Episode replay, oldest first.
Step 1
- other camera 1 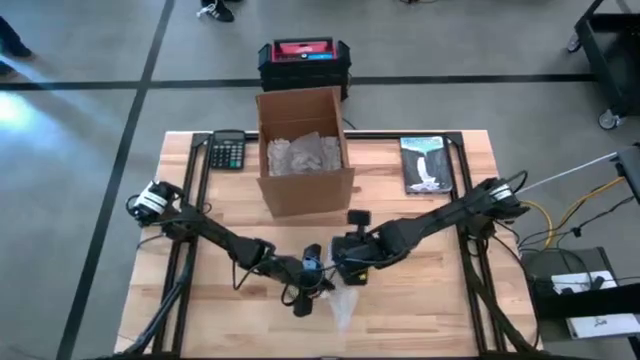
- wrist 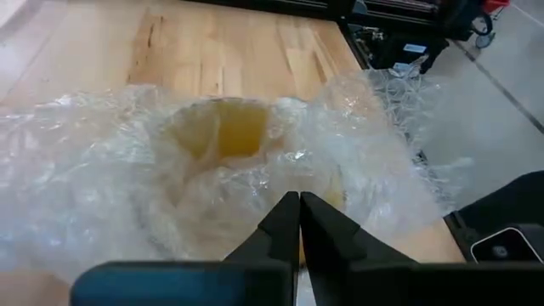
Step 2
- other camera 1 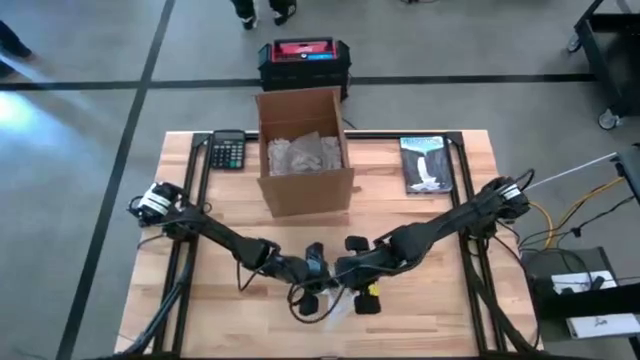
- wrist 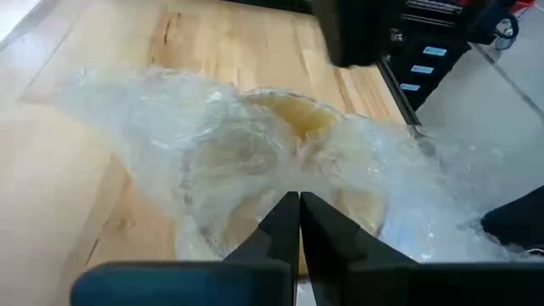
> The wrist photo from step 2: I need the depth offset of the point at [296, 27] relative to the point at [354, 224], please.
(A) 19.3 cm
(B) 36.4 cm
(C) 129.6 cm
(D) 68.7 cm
(B) 36.4 cm
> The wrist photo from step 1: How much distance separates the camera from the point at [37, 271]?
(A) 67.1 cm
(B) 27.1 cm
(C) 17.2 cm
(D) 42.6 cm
(C) 17.2 cm
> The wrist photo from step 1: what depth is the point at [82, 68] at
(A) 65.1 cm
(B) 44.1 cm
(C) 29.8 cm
(C) 29.8 cm
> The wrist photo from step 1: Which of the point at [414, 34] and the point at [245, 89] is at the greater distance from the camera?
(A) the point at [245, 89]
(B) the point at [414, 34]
(B) the point at [414, 34]
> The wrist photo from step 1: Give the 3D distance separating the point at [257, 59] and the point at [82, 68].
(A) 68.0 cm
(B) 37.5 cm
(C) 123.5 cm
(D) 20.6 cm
(D) 20.6 cm
